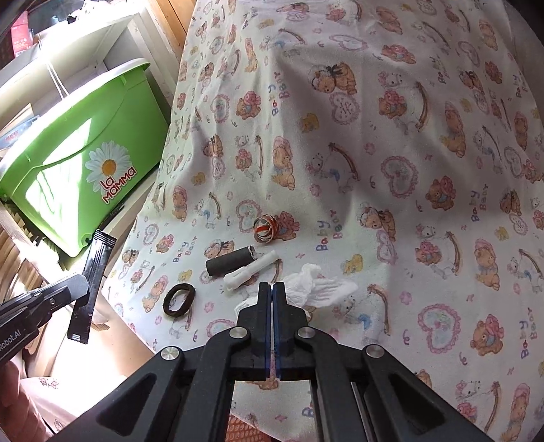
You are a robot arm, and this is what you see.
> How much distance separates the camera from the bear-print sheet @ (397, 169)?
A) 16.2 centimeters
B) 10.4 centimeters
A
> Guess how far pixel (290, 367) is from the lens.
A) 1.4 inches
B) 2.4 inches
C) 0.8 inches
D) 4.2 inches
B
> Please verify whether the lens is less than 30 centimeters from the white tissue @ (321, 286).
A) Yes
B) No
A
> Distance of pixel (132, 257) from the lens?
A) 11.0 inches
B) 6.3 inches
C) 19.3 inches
A
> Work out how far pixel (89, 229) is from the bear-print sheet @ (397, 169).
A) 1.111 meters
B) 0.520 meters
B
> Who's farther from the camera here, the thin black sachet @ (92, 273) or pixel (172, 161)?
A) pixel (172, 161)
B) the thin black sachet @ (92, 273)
A
